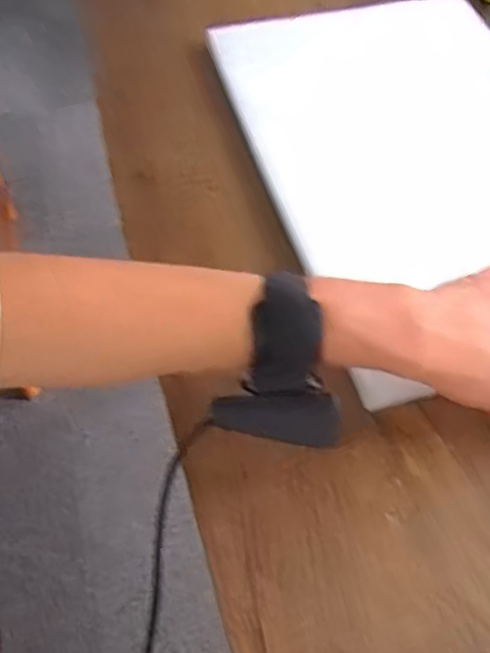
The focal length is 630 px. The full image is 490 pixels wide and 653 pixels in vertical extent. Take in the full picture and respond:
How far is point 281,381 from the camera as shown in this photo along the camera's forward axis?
13.08 inches

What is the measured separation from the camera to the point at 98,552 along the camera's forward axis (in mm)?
1075

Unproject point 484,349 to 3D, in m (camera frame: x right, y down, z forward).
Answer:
(0.128, 0.013, 0.327)

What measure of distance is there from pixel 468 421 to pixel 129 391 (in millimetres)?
903

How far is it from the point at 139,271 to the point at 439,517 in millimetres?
227

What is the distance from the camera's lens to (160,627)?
40.24 inches

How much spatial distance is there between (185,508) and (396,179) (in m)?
0.723

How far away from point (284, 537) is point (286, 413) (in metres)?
0.078

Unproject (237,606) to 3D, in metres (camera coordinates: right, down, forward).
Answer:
(-0.004, 0.154, 0.341)

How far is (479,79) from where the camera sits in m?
0.603

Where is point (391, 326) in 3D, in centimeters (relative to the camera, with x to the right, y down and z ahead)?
(7.6, 0.0, 31.9)

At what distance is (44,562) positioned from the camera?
3.525 ft

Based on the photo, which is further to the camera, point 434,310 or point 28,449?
point 28,449

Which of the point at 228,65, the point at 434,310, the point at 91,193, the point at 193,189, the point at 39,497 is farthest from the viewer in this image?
the point at 91,193

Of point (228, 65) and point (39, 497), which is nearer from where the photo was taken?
point (228, 65)

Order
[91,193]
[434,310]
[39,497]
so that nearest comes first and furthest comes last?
[434,310] → [39,497] → [91,193]

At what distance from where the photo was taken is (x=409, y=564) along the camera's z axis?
1.152ft

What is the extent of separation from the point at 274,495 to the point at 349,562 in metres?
0.058

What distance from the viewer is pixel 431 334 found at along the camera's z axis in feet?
1.058

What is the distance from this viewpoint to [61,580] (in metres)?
1.064

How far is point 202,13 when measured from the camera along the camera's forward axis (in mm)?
706

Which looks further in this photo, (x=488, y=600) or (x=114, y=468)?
(x=114, y=468)

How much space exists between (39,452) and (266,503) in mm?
930
